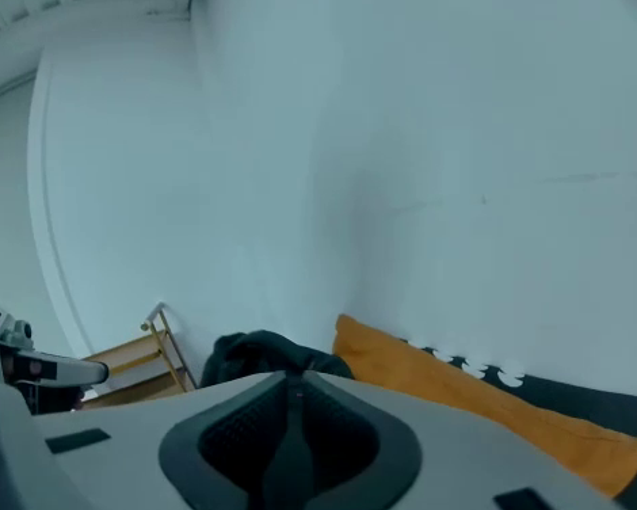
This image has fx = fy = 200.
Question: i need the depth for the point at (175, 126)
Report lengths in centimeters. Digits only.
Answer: 76.9

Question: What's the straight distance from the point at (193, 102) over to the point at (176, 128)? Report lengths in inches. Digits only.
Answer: 6.7

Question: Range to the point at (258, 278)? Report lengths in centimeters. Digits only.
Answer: 99.1

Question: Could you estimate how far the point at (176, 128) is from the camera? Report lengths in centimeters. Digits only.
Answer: 77.3

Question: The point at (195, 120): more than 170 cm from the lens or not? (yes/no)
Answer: No

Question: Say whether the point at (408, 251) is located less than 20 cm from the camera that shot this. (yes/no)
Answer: No

